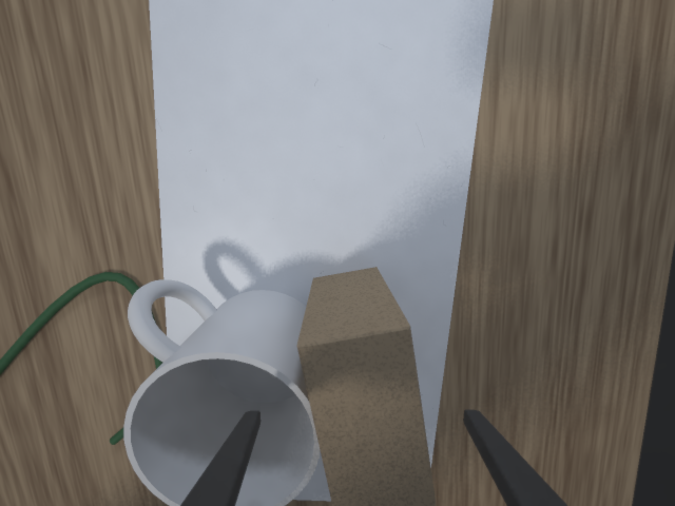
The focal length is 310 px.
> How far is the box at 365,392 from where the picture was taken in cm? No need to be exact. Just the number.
13
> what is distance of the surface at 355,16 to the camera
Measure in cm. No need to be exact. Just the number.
19
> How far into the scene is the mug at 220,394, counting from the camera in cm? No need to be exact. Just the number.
22
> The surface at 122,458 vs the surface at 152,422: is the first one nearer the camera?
No
